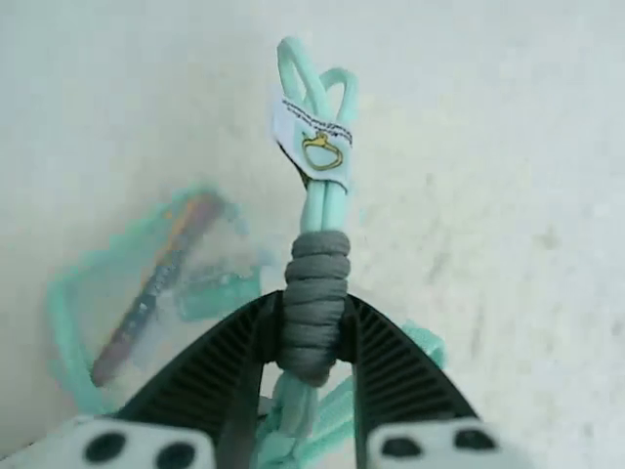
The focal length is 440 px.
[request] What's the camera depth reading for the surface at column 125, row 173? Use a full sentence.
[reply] The camera sees the surface at column 125, row 173 at a depth of 31.5 cm.
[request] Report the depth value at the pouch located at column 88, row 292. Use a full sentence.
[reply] Relative to the camera, the pouch located at column 88, row 292 sits at a depth of 31.1 cm.
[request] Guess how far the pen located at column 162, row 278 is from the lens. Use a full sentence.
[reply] The estimated depth of the pen located at column 162, row 278 from the camera is 30.7 cm.
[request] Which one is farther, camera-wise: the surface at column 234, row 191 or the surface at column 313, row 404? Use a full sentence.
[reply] Between the surface at column 234, row 191 and the surface at column 313, row 404, the more distant from the lens is the surface at column 234, row 191.
